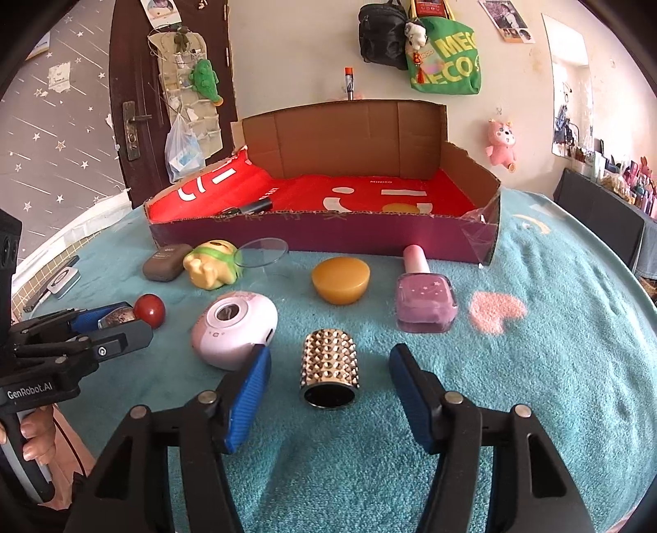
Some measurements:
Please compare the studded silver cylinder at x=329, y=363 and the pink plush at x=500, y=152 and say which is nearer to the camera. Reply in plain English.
I'd say the studded silver cylinder.
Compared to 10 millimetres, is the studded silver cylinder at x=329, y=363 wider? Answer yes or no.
yes
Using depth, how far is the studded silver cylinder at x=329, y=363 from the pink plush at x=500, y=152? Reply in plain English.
Somewhere around 1247 millimetres.
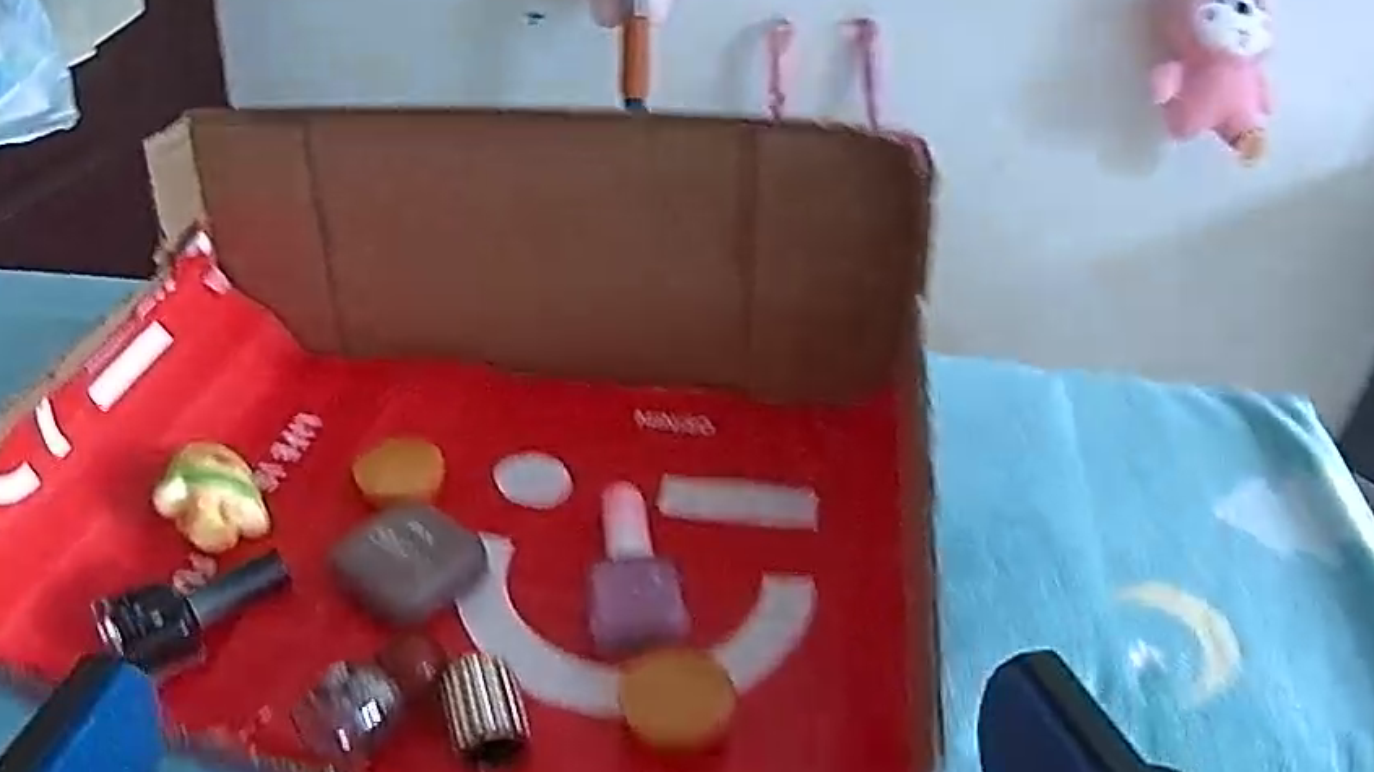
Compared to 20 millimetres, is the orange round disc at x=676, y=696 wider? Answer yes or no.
yes
